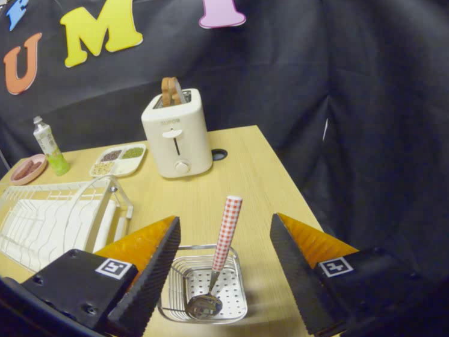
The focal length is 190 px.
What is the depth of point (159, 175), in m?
0.415
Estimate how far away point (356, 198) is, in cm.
58.2
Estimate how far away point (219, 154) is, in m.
0.471
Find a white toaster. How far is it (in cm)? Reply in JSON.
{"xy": [174, 122], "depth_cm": 34.0}
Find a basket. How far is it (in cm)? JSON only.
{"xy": [189, 269], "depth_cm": 19.1}
